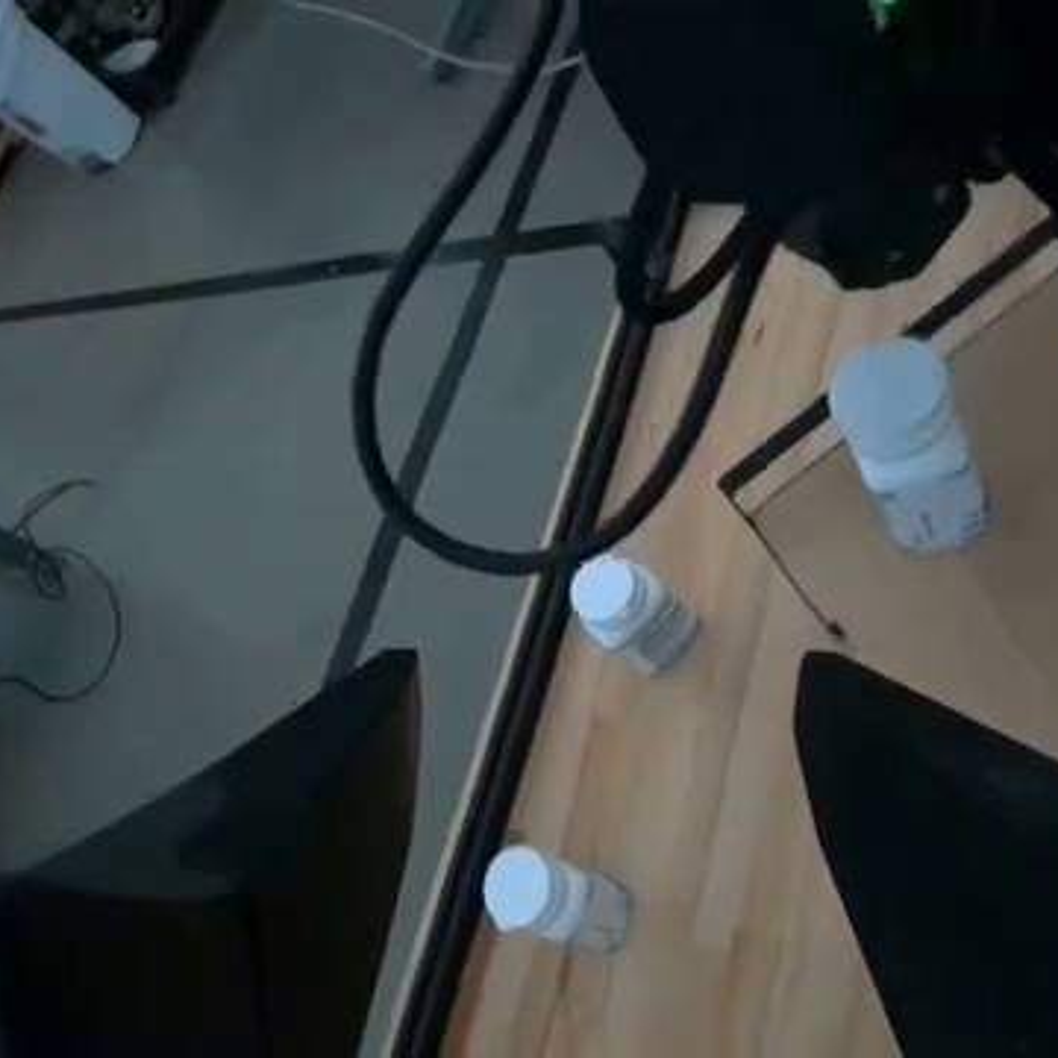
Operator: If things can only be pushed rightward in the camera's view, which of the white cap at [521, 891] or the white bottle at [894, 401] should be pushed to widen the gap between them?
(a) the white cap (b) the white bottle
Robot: b
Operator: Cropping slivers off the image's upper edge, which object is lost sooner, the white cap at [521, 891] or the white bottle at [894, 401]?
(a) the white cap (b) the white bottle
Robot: b
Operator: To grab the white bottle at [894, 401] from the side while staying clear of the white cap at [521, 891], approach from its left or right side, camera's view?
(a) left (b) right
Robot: b
